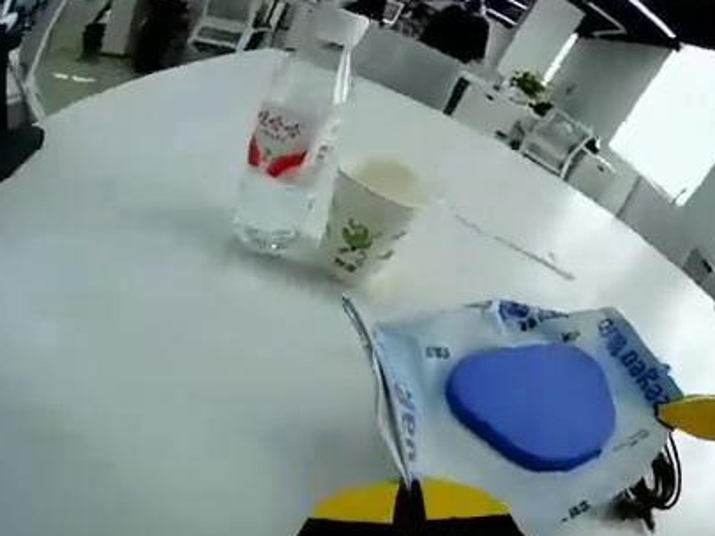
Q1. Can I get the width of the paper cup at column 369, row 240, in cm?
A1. Roughly 5.3 cm.

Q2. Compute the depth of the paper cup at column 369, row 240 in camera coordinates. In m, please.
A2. Roughly 0.246 m.

